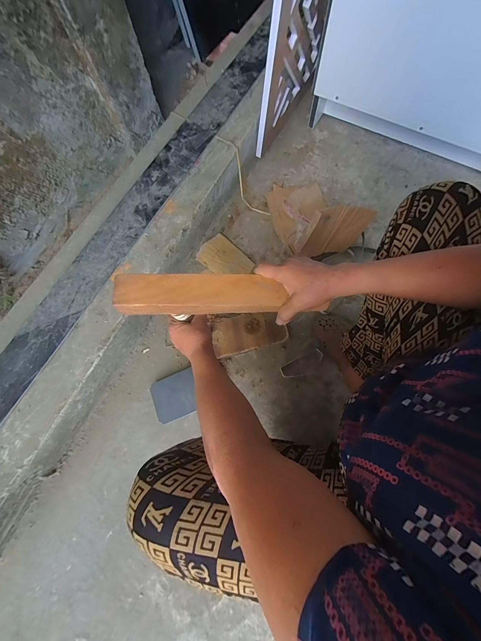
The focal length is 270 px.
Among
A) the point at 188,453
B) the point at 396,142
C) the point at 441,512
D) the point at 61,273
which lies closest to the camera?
the point at 441,512

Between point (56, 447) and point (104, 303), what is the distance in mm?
326

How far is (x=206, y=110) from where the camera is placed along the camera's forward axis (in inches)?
28.37

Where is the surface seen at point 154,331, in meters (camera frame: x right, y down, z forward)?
(-0.223, 0.029, 0.690)

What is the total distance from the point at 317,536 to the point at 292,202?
30.11 inches

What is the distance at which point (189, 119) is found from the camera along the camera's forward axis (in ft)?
2.346

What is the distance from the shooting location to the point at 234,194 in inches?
30.85

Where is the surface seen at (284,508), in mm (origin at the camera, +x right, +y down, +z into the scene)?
(30, 128, 181)

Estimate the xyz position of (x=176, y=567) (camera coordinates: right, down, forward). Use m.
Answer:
(-0.065, 0.249, 0.269)

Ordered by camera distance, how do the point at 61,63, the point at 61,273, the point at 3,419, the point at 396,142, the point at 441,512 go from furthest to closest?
the point at 396,142, the point at 61,63, the point at 61,273, the point at 3,419, the point at 441,512

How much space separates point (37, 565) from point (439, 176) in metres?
1.415

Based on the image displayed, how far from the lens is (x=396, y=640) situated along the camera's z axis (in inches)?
4.12

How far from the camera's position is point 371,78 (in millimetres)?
733

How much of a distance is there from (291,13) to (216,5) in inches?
29.29

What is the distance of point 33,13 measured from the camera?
613 millimetres

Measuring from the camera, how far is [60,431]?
22.20 inches

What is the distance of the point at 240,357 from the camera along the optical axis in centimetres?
65.8

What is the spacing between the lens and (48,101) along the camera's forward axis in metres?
0.721

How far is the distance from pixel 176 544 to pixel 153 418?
405mm

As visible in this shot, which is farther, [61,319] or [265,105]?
[265,105]

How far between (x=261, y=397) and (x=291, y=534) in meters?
0.474

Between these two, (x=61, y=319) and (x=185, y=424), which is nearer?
(x=61, y=319)

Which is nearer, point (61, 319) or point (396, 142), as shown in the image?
point (61, 319)
